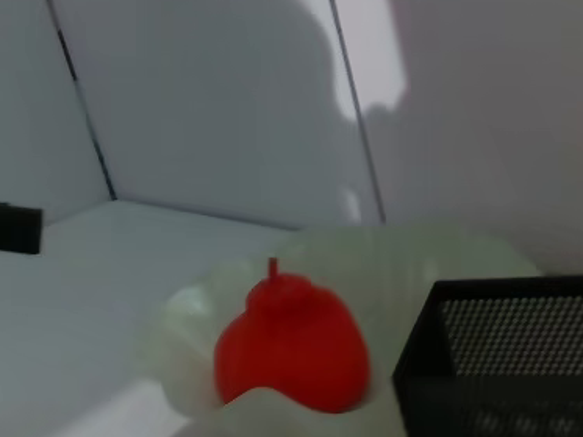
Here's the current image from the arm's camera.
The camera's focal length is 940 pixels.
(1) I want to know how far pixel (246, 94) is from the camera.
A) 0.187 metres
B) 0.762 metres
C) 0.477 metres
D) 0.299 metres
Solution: B) 0.762 metres
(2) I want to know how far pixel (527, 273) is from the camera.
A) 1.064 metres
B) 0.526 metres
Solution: B) 0.526 metres
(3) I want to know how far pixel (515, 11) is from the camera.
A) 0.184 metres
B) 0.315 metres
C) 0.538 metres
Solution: C) 0.538 metres
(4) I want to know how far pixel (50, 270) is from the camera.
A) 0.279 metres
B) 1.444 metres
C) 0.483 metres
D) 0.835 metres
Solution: D) 0.835 metres
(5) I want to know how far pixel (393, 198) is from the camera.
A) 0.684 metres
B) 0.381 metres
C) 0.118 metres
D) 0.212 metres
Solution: A) 0.684 metres
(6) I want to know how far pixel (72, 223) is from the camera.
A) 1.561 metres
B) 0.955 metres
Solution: B) 0.955 metres
